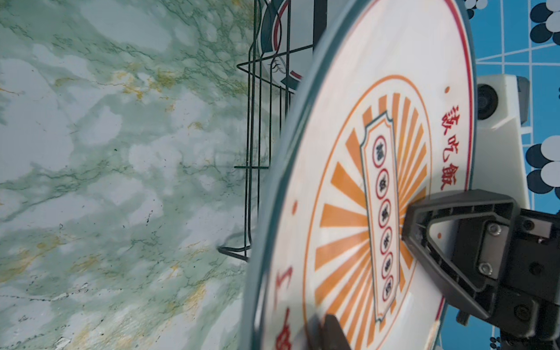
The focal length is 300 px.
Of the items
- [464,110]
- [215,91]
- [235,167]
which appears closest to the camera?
[464,110]

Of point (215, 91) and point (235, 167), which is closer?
point (215, 91)

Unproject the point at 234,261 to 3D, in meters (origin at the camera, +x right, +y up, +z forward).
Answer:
(-0.060, -0.110, 0.415)

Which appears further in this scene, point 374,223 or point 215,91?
point 215,91

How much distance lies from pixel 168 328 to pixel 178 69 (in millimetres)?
267

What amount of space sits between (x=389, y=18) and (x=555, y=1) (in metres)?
0.723

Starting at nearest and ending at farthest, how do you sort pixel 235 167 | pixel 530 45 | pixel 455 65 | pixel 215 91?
pixel 455 65
pixel 215 91
pixel 235 167
pixel 530 45

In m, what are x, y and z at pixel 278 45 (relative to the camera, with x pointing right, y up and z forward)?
(-0.001, 0.185, 0.444)

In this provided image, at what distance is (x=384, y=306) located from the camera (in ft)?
0.447

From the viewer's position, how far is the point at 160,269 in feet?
1.054

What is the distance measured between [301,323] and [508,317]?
0.146 m

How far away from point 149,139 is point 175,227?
95 millimetres

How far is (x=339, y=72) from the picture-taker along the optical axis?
0.069 meters

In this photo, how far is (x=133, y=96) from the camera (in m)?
0.292

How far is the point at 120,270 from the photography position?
11.32 inches

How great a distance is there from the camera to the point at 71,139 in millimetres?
250

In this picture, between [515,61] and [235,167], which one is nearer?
[235,167]

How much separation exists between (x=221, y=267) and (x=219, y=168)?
12.1 centimetres

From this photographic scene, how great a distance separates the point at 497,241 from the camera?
0.162 m

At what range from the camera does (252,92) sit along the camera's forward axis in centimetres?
43.5

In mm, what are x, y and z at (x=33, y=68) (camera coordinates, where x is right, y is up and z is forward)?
(-188, 76, 228)

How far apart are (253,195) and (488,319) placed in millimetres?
324

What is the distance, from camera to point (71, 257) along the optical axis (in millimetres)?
253
